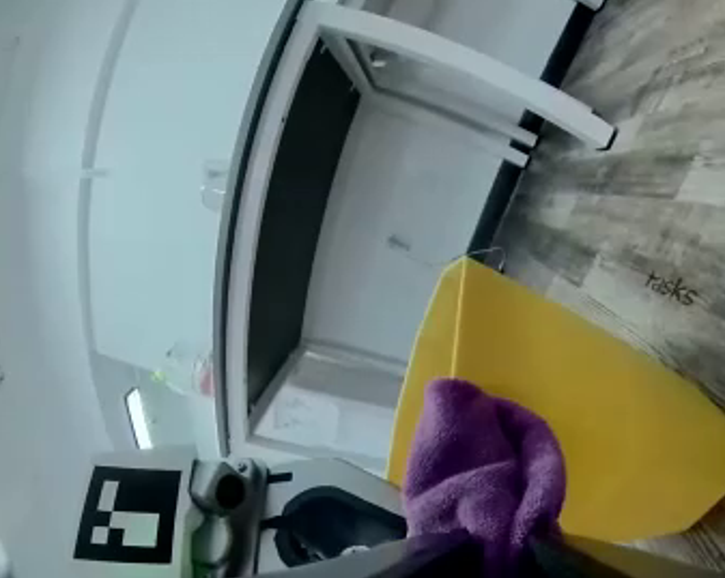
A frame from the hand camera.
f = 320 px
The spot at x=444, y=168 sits 1.378 metres from the camera.
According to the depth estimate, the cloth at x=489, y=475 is 0.092 metres from the camera.
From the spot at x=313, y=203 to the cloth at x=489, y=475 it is 1.266 metres.
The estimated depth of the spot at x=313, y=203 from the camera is 1.280 metres.
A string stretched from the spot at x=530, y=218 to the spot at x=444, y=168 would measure 0.516 metres.
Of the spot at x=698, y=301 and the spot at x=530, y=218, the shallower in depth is the spot at x=698, y=301.
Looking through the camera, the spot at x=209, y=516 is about 0.149 metres away.
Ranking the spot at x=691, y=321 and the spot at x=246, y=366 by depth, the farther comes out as the spot at x=246, y=366.
